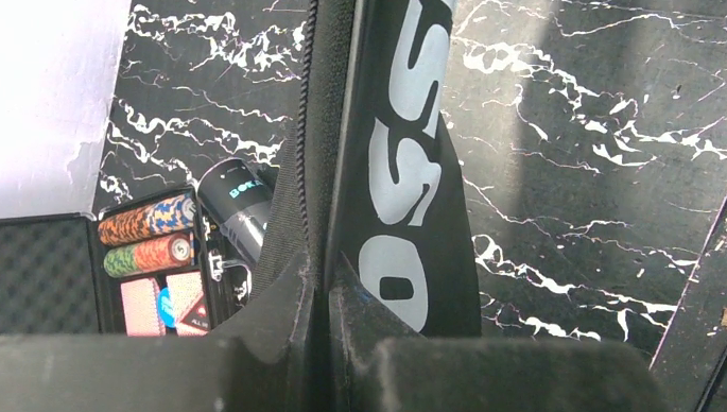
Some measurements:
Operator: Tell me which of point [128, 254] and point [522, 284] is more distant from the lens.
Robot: point [128, 254]
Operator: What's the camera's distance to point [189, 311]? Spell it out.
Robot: twenty-one inches
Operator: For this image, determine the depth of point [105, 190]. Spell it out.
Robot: twenty-six inches
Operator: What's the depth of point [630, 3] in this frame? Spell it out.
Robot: thirteen inches
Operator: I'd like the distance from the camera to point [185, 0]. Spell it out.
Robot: twenty-two inches
